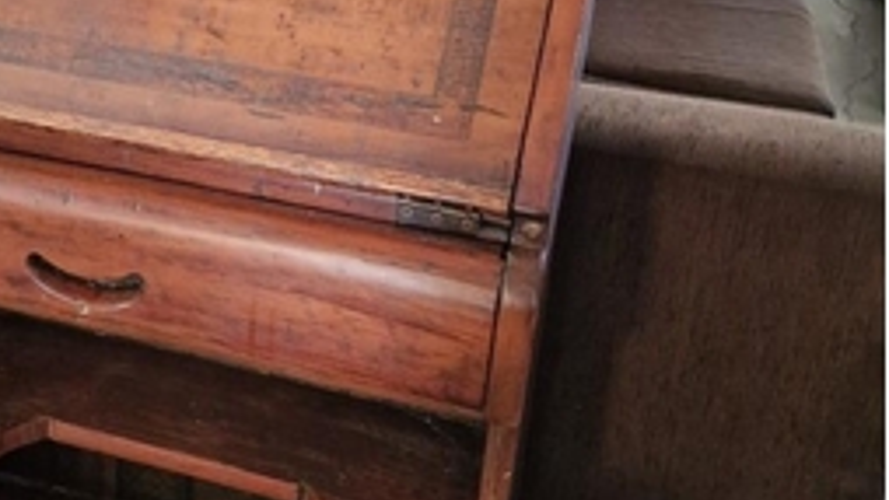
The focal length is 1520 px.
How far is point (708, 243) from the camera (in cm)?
147.9
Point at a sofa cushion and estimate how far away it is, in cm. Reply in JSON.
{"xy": [705, 40], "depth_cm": 281.8}
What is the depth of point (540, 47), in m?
1.231
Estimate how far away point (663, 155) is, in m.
1.463
